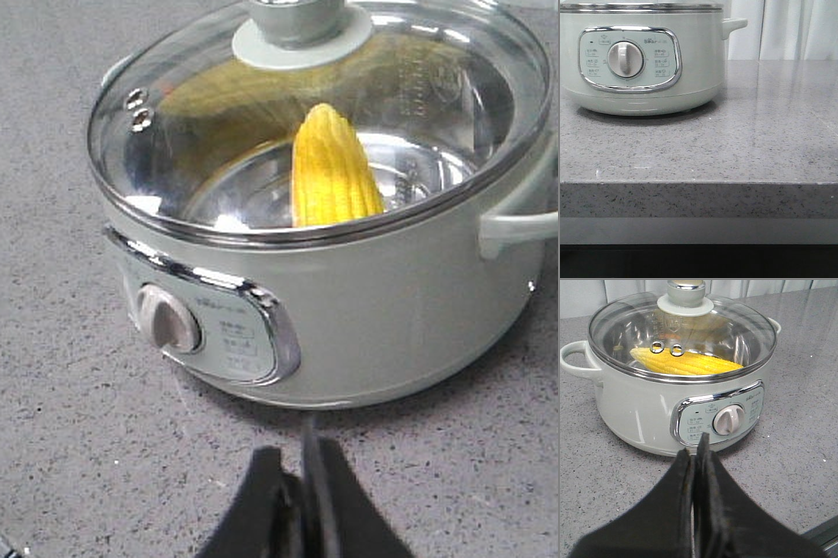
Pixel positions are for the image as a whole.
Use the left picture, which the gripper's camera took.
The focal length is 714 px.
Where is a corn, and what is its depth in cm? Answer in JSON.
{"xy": [336, 168], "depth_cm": 40.1}
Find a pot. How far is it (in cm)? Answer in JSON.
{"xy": [333, 280], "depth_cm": 30.8}
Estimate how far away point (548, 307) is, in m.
0.429
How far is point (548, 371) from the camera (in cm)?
39.7
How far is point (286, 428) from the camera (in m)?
0.397
